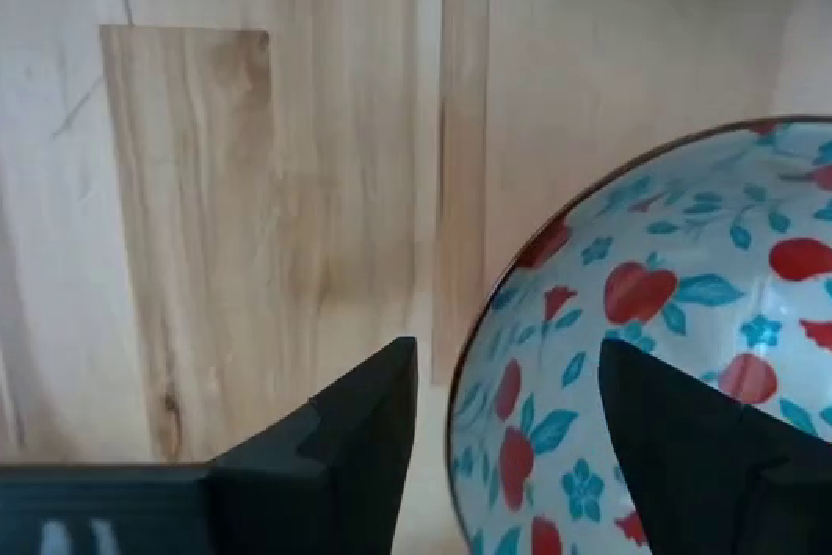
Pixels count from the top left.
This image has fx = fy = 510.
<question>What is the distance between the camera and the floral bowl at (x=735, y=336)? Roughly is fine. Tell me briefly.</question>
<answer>Looks like 15 centimeters.</answer>
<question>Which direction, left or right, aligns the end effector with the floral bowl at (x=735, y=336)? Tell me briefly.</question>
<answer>Going by the photo, right.</answer>
